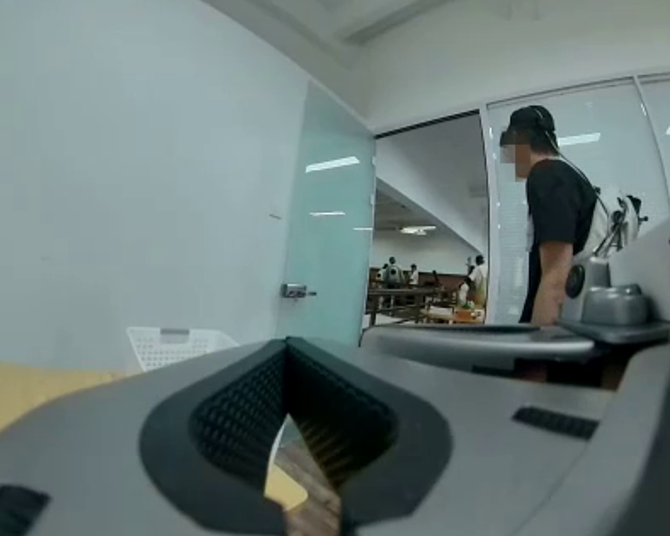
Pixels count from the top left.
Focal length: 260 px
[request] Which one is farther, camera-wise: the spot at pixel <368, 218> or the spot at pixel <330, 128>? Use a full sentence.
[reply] Looking at the spot at pixel <368, 218> and the spot at pixel <330, 128>, the one further back is the spot at pixel <368, 218>.
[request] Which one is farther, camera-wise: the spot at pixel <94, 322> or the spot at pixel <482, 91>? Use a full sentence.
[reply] Looking at the spot at pixel <94, 322> and the spot at pixel <482, 91>, the one further back is the spot at pixel <482, 91>.
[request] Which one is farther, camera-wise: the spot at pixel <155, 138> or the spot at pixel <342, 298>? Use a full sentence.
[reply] Looking at the spot at pixel <155, 138> and the spot at pixel <342, 298>, the one further back is the spot at pixel <342, 298>.
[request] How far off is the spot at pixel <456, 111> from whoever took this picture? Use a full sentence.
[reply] Relative to the camera, the spot at pixel <456, 111> sits at a depth of 5.5 feet.
